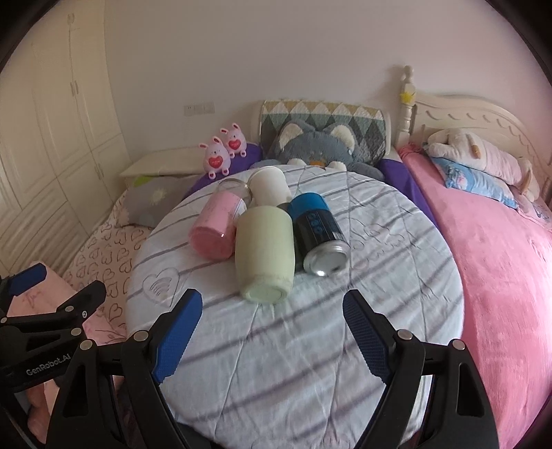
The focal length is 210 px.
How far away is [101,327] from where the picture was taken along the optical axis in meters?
0.475

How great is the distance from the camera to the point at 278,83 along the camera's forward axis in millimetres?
1021

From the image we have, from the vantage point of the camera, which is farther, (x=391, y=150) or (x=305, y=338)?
(x=391, y=150)

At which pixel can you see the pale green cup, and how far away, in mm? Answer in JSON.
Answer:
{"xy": [265, 250], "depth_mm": 235}

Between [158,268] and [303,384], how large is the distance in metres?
0.260

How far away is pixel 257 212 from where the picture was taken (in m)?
0.267

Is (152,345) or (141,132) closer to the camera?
(152,345)

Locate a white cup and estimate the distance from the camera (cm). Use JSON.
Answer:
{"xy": [269, 185], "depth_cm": 34.8}

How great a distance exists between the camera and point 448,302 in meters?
0.214

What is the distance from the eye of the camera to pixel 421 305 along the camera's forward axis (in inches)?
8.66

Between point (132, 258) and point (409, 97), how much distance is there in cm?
166.8

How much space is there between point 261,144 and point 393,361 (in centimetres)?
114.2

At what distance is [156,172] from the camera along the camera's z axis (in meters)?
1.217

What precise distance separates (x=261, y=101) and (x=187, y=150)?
704mm

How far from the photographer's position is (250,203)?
359 mm

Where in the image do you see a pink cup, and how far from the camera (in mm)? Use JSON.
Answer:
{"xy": [217, 228], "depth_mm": 273}

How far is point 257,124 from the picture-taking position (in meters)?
1.035

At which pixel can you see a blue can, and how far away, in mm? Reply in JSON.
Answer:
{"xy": [319, 238], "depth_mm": 251}

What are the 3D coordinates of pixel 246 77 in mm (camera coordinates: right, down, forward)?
(-157, -964, 1028)

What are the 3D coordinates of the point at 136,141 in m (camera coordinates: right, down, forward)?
(-1.242, -0.869, 1.525)

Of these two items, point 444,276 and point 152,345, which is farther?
point 444,276
